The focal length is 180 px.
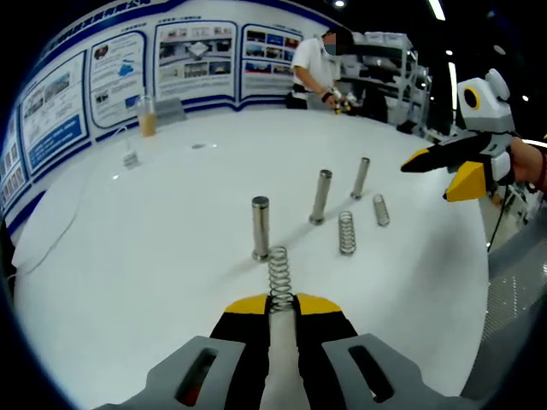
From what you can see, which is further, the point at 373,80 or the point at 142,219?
the point at 373,80

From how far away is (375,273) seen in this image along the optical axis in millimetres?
139

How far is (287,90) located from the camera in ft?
7.278

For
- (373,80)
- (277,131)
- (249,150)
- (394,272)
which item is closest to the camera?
(394,272)

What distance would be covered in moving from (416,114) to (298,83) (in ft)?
9.978

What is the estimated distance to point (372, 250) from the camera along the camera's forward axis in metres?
0.160

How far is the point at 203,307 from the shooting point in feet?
0.365

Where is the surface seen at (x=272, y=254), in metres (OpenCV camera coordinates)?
(-0.005, 0.040, 0.156)

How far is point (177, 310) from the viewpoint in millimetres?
105

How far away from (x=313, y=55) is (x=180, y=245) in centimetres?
155.3

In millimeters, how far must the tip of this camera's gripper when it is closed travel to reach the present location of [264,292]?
18

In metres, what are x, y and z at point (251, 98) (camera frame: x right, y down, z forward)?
(-0.335, -1.428, 2.011)

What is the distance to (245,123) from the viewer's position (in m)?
0.629

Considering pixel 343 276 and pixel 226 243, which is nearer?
pixel 343 276

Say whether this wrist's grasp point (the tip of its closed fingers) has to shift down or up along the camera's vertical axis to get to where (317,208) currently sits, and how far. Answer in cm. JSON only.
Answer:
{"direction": "up", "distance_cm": 5.9}

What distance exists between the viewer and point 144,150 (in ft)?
1.319

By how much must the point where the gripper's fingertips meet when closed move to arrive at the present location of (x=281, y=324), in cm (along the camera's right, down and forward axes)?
(-0.1, 2.0, -0.9)

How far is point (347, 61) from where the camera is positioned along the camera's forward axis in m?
1.875

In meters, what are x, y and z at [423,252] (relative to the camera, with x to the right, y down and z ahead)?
(0.168, 0.049, 0.155)

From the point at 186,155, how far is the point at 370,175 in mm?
379

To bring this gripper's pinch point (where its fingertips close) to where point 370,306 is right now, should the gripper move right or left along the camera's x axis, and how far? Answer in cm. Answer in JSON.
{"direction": "right", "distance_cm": 6.9}

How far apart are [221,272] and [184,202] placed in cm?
12.0

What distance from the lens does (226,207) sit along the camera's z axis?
0.207 meters

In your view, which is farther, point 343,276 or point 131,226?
point 131,226

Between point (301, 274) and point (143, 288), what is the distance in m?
0.137

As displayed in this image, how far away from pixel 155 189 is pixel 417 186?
0.479 meters

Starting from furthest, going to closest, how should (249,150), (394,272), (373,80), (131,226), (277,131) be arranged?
(373,80)
(277,131)
(249,150)
(131,226)
(394,272)
